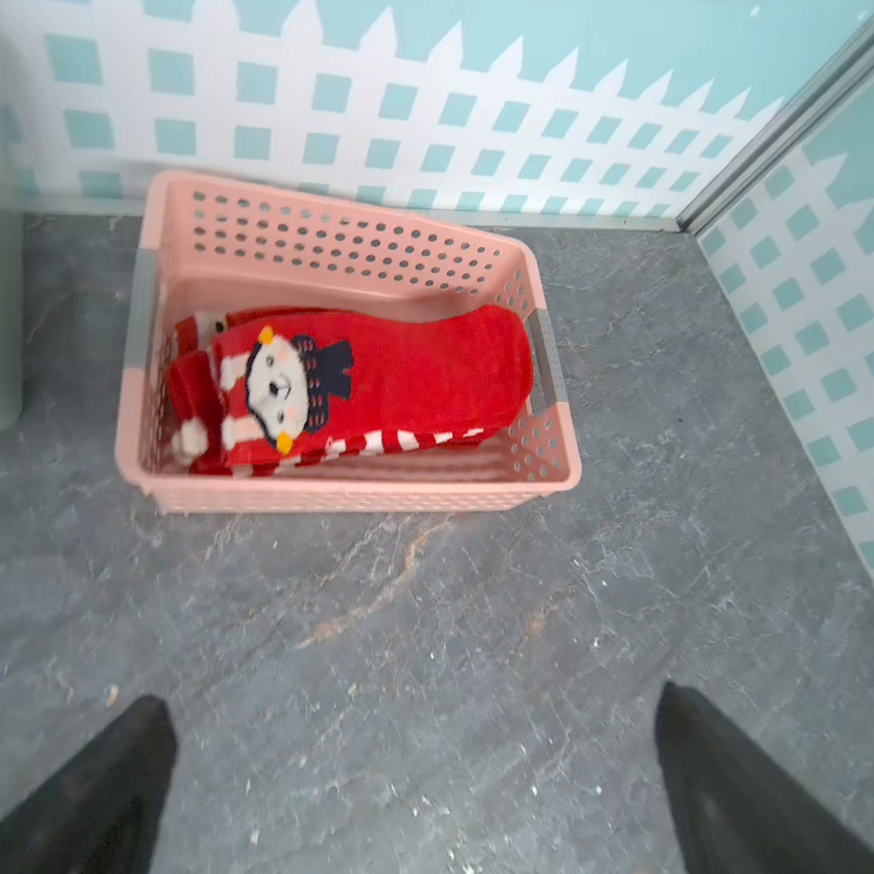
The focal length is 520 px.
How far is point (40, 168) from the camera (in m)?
0.408
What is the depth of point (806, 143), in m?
0.616
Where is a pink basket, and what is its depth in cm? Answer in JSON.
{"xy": [242, 246], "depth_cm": 40.8}
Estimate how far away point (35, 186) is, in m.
0.418
